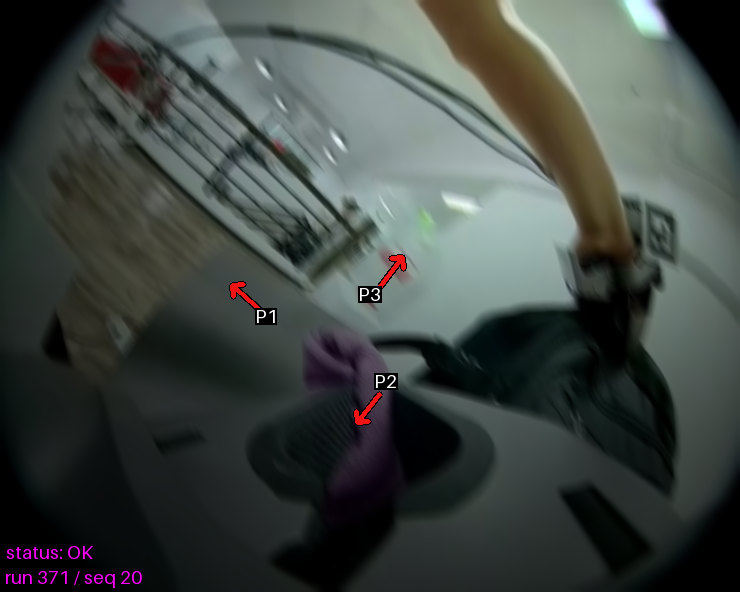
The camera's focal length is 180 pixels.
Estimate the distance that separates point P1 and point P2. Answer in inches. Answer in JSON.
{"result_in": 17.4}

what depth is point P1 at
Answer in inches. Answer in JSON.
{"result_in": 14.6}

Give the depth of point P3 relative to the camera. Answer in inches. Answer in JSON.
{"result_in": 30.5}

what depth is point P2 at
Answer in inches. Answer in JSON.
{"result_in": 3.7}

